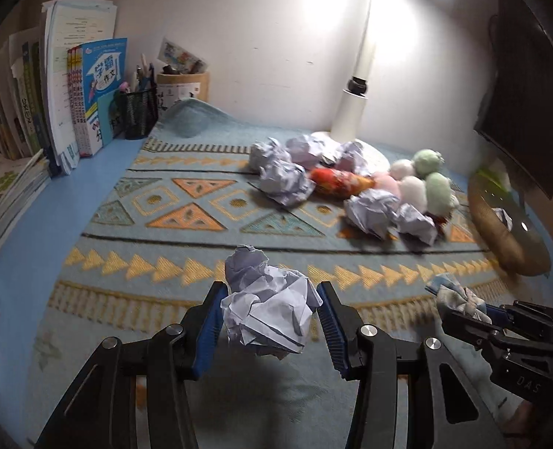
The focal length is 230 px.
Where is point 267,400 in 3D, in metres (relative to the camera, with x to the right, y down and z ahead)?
(-0.005, 0.112, 0.112)

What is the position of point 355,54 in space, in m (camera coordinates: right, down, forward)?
(0.156, -0.331, 0.329)

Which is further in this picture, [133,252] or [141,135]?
[141,135]

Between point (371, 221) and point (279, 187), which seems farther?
point (279, 187)

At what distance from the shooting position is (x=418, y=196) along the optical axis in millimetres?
234

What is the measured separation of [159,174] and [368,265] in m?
0.27

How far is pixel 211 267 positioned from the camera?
0.18 meters

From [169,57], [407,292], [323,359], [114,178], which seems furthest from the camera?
[169,57]

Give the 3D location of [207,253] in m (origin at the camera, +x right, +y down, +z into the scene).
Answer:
(-0.061, 0.025, 0.192)

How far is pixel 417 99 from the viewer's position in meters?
0.39

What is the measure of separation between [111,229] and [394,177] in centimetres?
33.4

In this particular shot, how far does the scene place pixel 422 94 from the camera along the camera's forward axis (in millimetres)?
373

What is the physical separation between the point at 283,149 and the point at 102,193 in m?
0.24

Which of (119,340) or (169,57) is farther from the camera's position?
(169,57)

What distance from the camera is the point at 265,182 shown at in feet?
0.79

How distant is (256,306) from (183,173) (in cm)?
24.1

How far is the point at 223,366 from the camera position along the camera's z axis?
0.12 meters

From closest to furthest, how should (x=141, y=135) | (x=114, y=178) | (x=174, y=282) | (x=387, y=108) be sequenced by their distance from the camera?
(x=174, y=282) → (x=114, y=178) → (x=141, y=135) → (x=387, y=108)

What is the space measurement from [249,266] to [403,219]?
0.21 m

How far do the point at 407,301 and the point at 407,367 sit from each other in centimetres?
14.6

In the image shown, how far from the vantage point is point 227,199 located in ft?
0.82

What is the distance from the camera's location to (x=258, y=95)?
1.269ft

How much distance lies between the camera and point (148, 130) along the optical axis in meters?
0.35
